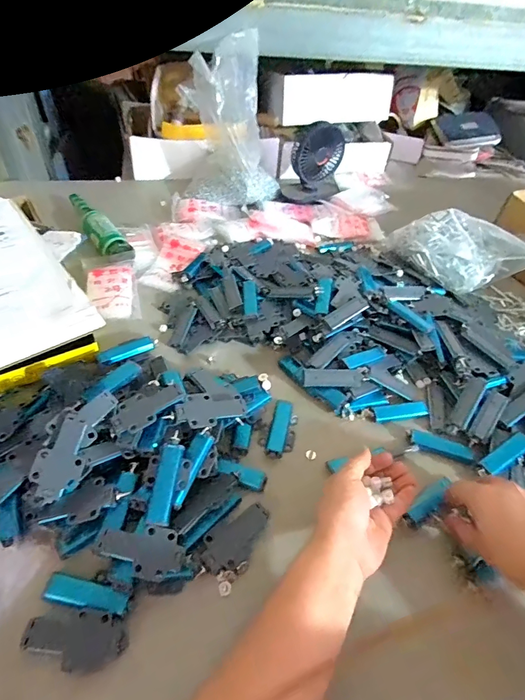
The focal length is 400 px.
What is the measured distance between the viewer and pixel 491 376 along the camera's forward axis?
0.54m

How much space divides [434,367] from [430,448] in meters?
0.12

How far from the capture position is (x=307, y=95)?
96.1 cm

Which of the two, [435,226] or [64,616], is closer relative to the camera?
[64,616]

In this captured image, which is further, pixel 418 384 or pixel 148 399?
pixel 418 384

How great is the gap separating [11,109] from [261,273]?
0.63m

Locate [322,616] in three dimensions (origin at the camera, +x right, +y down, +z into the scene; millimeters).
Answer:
(46, 205, 306)

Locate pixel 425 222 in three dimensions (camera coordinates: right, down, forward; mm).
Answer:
(298, -232, 728)

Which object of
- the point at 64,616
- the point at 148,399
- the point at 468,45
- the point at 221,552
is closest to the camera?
the point at 64,616

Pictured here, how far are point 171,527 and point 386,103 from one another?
43.10 inches

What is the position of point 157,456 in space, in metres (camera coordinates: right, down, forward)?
(-0.108, 0.109, 0.409)

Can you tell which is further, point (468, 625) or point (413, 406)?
point (413, 406)

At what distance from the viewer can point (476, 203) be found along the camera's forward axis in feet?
3.68

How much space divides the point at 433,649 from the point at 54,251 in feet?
2.02

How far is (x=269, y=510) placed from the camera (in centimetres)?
42.2

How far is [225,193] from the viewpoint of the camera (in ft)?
2.77

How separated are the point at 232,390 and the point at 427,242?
0.46 meters

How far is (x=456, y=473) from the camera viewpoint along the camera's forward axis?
0.47 metres

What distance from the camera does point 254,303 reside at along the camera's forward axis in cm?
59.5

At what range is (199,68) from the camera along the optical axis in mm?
722

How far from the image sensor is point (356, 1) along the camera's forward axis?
2.583 ft

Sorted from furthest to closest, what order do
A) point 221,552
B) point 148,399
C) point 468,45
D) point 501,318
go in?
point 468,45
point 501,318
point 148,399
point 221,552

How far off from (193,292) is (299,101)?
2.075 feet
